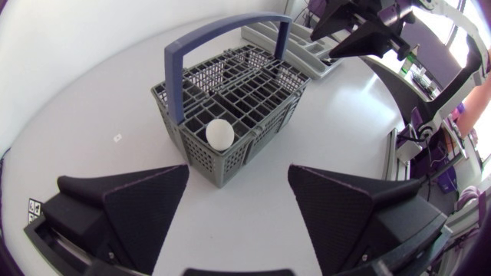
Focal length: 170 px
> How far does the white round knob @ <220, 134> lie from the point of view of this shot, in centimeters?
Estimated at 16.9 centimeters.
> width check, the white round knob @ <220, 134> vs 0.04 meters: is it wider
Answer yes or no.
no
